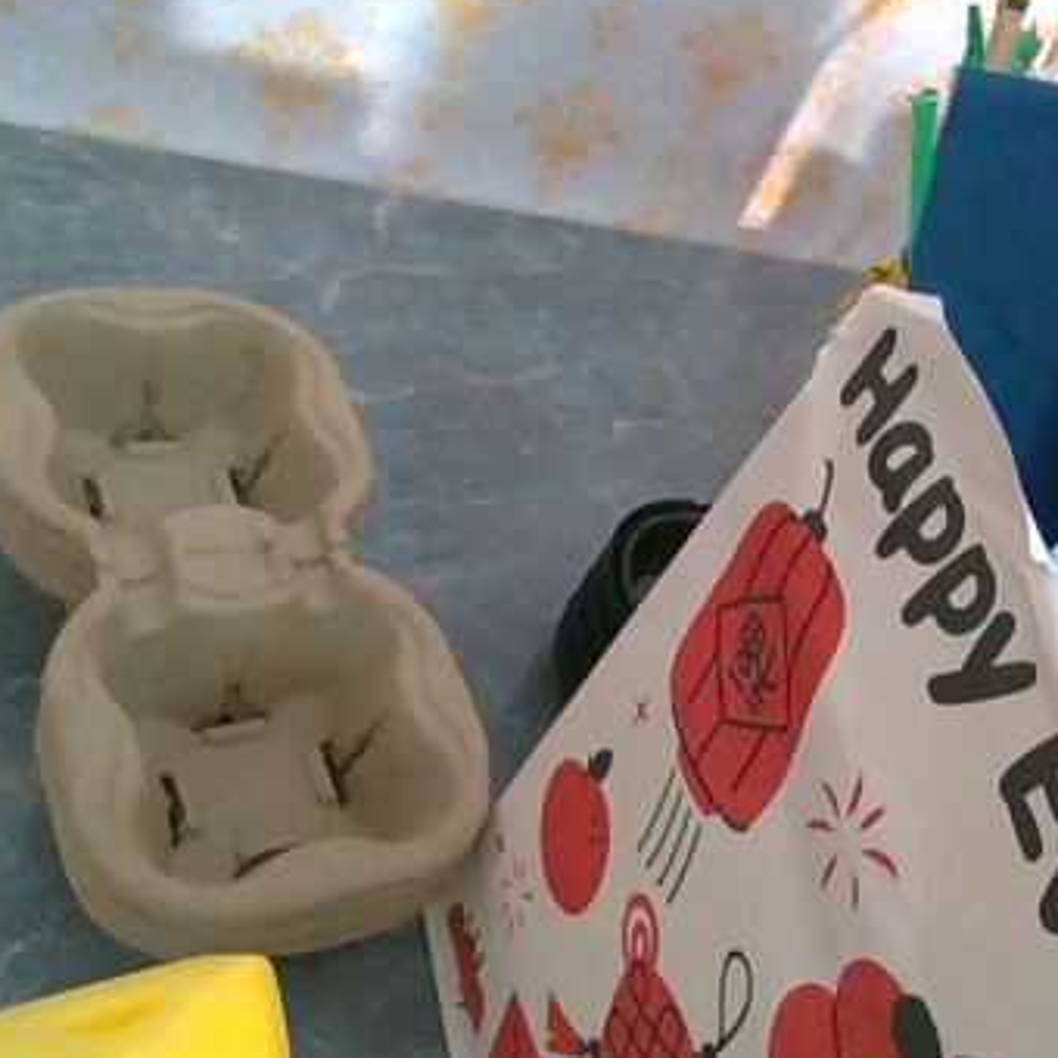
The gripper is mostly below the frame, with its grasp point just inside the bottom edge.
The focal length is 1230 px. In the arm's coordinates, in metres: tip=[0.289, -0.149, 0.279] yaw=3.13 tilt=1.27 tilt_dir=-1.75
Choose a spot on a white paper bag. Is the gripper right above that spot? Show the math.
White paper bag: at (826, 897)
Going straight down, the gripper lands: below the image
Gap right in the image ≈ 0.057 m
Gap up in the image ≈ 0.059 m
Image right, in the arm's axes = (cos(yaw), sin(yaw)) = (cos(3.13), sin(3.13)) = (-1.000, 0.012)
Image up, in the arm's axes = (-sin(yaw), cos(yaw)) = (-0.012, -1.000)
Move = gap right * image right + gap up * image up = 0.057 * (-1.000, 0.012) + 0.059 * (-0.012, -1.000) = (-0.058, -0.058) m
New position = tip + move = (0.289, -0.149) + (-0.058, -0.058) = (0.231, -0.207) m
Length of the move = sqrt((-0.058)^2 + (-0.058)^2) = 0.082 m
Lined up (within 0.02 m)? 0.082 >= 0.02, so no
